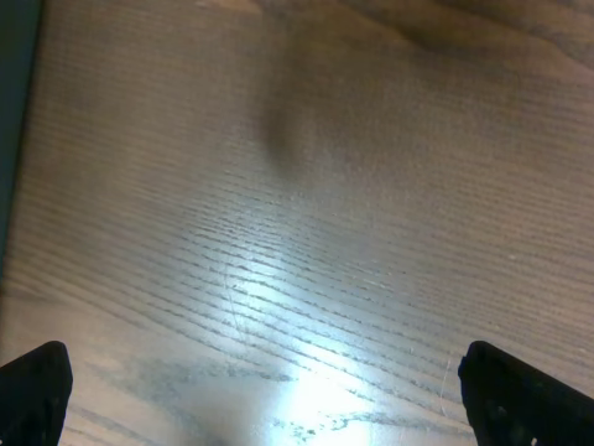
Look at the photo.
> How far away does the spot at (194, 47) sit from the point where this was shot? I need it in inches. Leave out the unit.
8
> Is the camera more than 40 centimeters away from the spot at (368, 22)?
No.
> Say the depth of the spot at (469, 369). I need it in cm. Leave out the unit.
9
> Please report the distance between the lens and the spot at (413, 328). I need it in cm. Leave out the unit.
21
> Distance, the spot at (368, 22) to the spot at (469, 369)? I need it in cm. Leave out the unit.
16
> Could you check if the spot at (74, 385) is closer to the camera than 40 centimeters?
Yes.
